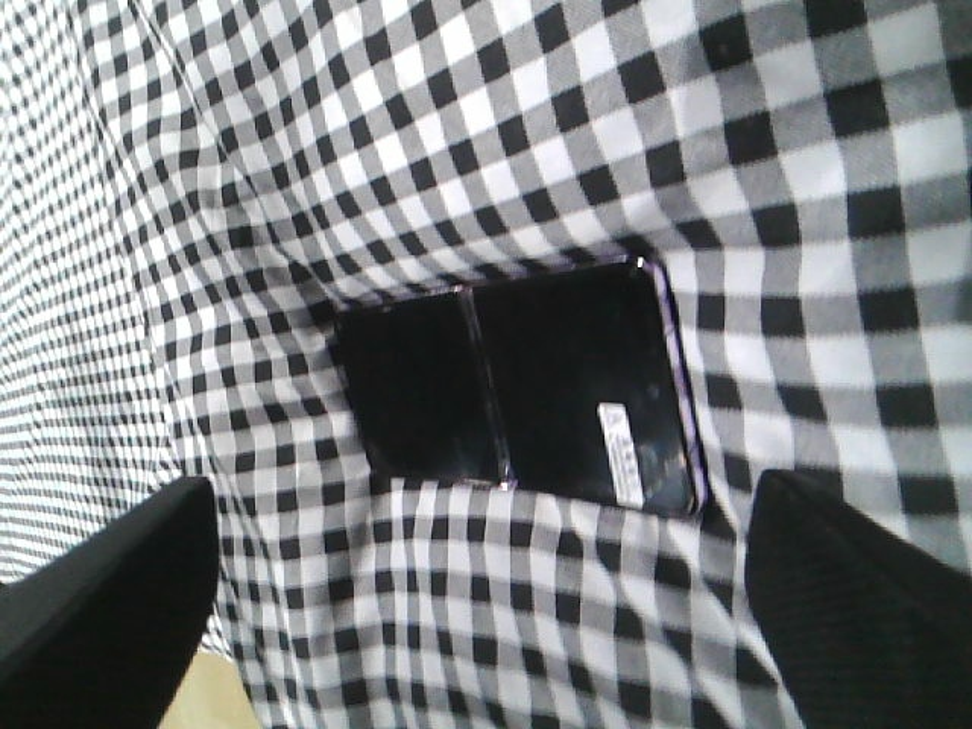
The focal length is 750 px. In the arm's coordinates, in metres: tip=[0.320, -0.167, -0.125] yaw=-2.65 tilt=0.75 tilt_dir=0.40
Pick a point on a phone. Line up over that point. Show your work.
Phone: pixel (541, 380)
Where the gripper would land: (745, 382)
Offset right in the picture ≈ -0.070 m
Offset up in the picture ≈ -0.020 m
Picture right, in the arm's axes = (cos(yaw), sin(yaw)) = (cos(-2.65), sin(-2.65)) = (-0.882, -0.472)
Picture up, in the arm's axes = (-sin(yaw), cos(yaw)) = (0.472, -0.882)
Move = offset right × picture right + offset up × picture up = -0.070 × (-0.882, -0.472) + (-0.020) × (0.472, -0.882) = (0.052, 0.051) m
Target = tip + move = (0.320, -0.167) + (0.052, 0.051) = (0.372, -0.116) m
Length of the move = √(0.052² + 0.051²) = 0.073 m
Lined up already (within 0.02 m)? 0.073 ≥ 0.02, so no
